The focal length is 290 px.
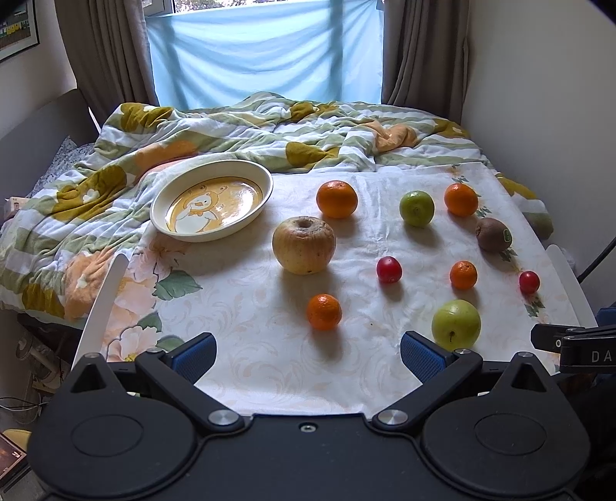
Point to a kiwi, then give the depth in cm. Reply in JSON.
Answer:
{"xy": [494, 234], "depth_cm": 33.4}

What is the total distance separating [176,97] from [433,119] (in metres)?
1.395

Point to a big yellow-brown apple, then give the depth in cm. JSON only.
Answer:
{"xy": [303, 245], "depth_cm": 29.6}

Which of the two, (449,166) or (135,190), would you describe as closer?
(449,166)

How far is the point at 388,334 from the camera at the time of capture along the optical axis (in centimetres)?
28.5

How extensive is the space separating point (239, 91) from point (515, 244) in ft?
5.083

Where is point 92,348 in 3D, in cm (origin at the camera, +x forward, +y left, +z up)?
(25.3, 24.9, -9.1)

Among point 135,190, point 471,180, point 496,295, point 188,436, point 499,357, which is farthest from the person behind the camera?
point 135,190

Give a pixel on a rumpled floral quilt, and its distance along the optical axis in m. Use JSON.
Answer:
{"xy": [239, 131], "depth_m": 0.939}

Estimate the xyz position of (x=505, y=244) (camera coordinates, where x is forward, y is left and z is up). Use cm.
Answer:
(33.4, -27.8, 3.5)

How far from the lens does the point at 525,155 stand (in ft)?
2.621

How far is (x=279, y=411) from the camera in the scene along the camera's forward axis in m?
0.235

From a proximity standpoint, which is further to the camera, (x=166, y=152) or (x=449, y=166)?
(x=166, y=152)

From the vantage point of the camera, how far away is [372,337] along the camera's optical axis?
0.284m

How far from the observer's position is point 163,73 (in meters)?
1.187

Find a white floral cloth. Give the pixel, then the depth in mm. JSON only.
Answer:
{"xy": [250, 347], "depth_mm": 281}

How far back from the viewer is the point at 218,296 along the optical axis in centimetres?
32.2

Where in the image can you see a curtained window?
(266,50)

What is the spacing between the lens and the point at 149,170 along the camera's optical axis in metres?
0.849

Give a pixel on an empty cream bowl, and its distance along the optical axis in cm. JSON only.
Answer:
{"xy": [211, 200], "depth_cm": 43.3}

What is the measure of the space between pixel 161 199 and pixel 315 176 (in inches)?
10.40

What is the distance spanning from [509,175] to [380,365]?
3.684 feet

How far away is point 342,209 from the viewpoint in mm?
381
